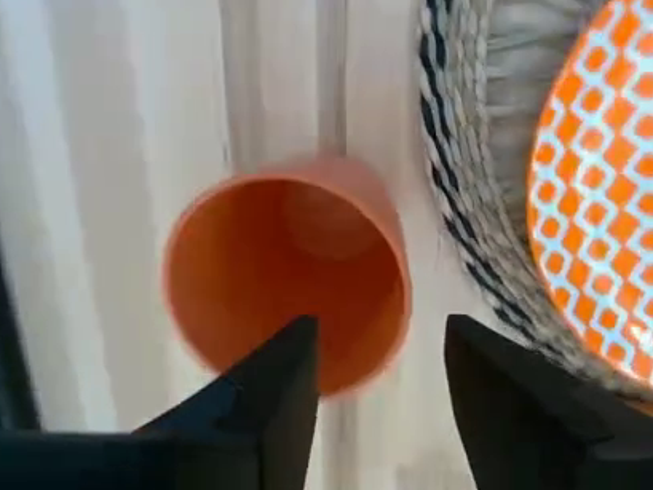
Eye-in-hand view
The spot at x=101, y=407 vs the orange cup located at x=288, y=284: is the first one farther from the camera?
yep
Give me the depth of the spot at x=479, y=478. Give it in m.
~0.086m
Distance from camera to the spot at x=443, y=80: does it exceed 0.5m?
nope
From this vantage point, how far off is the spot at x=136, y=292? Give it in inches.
~10.4in
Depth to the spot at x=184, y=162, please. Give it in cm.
~23.8cm
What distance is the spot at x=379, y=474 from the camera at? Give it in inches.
~11.1in
